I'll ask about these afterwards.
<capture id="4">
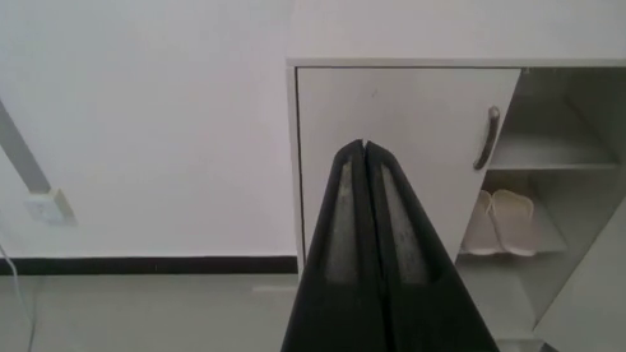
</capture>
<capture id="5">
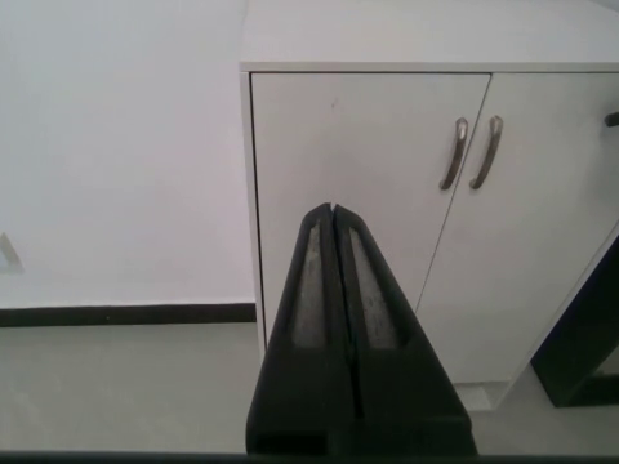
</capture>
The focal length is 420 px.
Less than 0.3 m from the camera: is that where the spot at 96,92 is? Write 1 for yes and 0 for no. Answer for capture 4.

0

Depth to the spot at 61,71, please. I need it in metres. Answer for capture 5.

Roughly 0.596 m from the viewpoint.

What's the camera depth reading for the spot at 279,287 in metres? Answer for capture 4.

About 0.992 m.

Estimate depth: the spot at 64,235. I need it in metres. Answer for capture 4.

Estimated at 0.938 m.

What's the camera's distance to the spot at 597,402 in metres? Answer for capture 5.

I'd say 0.889 m.

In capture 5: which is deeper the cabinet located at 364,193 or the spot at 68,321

The spot at 68,321 is further away.

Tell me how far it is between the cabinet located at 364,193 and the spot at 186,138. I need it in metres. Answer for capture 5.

That's roughly 0.354 m.

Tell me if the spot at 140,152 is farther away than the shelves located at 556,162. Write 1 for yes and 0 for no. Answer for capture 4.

1

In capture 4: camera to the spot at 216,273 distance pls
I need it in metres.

It's roughly 1.012 m from the lens.

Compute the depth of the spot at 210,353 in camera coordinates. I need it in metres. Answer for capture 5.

It's about 0.919 m away.

